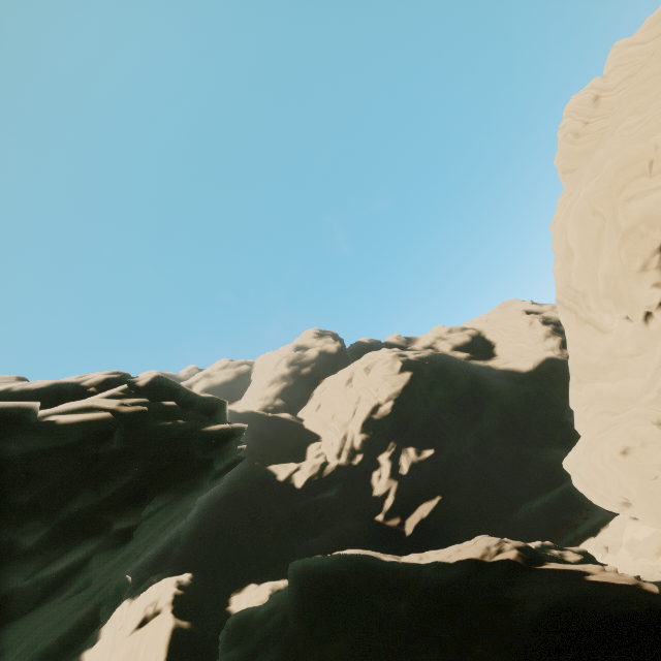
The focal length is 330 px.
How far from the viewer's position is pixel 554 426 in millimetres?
58156

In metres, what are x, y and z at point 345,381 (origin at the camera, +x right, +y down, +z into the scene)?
(2.90, 9.91, 64.06)

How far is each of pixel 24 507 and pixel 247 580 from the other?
39.3 meters

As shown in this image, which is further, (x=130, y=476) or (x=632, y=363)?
(x=632, y=363)

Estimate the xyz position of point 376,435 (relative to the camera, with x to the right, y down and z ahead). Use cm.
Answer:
(725, 1653, 5212)

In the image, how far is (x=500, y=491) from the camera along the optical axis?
46.6 metres

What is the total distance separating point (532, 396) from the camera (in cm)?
6406

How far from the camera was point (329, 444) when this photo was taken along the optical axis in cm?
5362

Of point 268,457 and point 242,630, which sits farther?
point 268,457

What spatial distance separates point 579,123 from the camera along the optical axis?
112 ft

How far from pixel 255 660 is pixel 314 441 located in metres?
43.4

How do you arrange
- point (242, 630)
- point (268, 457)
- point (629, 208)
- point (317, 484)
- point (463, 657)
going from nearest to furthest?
point (463, 657)
point (242, 630)
point (629, 208)
point (317, 484)
point (268, 457)

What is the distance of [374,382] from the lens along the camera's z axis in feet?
192

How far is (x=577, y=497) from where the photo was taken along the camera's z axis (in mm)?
47812

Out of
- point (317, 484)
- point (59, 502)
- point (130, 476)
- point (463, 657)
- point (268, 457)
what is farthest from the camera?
point (268, 457)

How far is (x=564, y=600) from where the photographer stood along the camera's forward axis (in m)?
10.7

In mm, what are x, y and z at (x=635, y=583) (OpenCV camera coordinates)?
(11016, 9115, 11930)

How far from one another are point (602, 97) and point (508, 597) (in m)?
45.4

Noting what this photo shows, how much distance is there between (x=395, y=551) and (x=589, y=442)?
25865 mm

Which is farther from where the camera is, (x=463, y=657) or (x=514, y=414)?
(x=514, y=414)

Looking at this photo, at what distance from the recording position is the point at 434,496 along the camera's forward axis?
4625cm

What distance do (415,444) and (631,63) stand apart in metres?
49.7

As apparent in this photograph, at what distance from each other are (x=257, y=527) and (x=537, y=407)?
5336 centimetres
